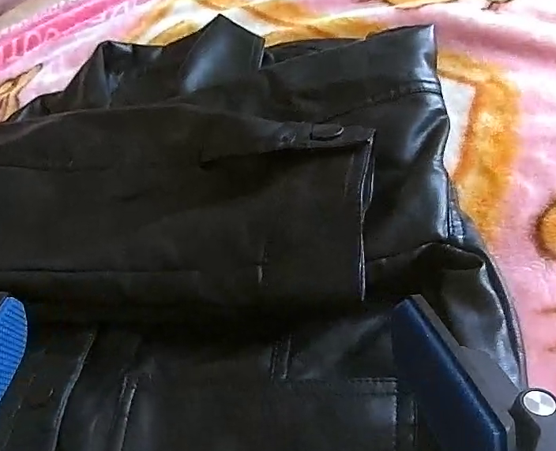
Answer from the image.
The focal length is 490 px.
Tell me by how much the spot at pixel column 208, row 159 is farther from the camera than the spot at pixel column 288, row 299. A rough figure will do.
Seen from the camera, the spot at pixel column 208, row 159 lies further off than the spot at pixel column 288, row 299 by about 6 cm.
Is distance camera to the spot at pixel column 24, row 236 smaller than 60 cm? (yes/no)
yes
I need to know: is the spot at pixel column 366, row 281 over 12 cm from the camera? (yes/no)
yes
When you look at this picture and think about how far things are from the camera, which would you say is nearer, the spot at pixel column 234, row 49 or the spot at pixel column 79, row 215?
For the spot at pixel column 234, row 49 versus the spot at pixel column 79, row 215, closer to the camera is the spot at pixel column 79, row 215.
